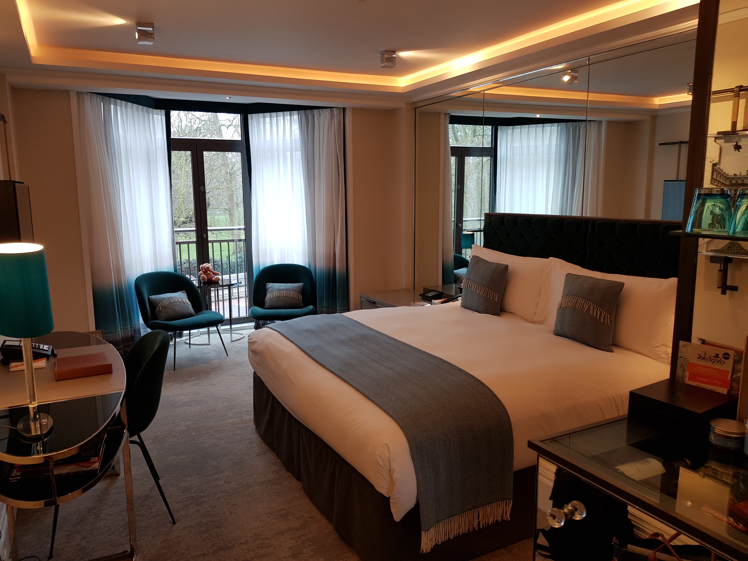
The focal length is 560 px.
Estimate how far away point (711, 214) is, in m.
1.16
